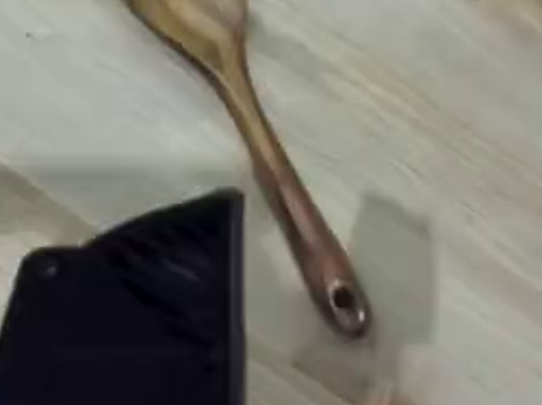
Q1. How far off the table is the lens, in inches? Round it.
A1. About 15 inches

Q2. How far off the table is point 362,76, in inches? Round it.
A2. About 0 inches

